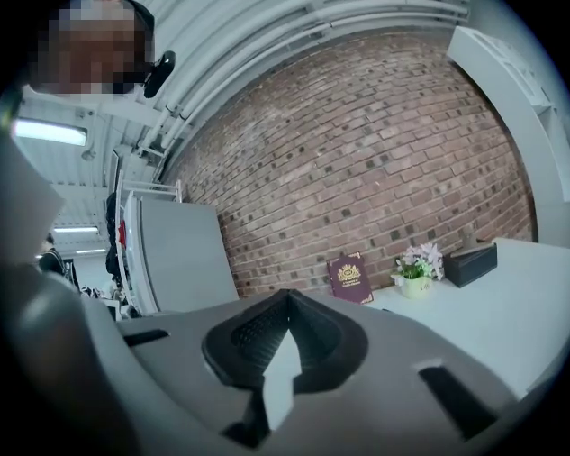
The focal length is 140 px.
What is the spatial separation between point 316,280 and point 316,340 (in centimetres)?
66.2

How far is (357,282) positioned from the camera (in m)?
0.51

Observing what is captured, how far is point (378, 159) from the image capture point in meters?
0.51

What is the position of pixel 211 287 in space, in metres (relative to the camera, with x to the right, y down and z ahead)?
(-0.425, 0.348, 0.698)

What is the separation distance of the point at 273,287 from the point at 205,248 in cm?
47.4

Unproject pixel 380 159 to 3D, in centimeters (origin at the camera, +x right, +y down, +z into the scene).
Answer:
(44.9, -31.6, 51.1)

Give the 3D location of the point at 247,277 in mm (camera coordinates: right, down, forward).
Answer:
(-259, 338, 888)

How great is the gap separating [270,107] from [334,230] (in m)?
0.93

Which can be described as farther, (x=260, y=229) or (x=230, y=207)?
(x=230, y=207)

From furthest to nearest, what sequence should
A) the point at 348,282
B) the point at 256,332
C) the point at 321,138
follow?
the point at 321,138, the point at 348,282, the point at 256,332

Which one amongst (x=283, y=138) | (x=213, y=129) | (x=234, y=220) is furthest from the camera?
(x=213, y=129)

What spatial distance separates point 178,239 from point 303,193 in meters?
0.71

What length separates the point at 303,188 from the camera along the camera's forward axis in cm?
68.9

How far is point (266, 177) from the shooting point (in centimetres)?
78.2

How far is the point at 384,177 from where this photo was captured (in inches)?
20.18

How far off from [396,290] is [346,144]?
0.72 meters

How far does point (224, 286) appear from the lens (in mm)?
781

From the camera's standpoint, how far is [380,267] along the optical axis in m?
0.54

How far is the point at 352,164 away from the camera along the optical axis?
57.1 cm

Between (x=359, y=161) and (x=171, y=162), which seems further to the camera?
(x=171, y=162)

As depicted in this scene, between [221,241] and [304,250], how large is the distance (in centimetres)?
56.2

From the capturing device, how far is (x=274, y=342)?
0.276ft

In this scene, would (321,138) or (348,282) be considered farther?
(321,138)
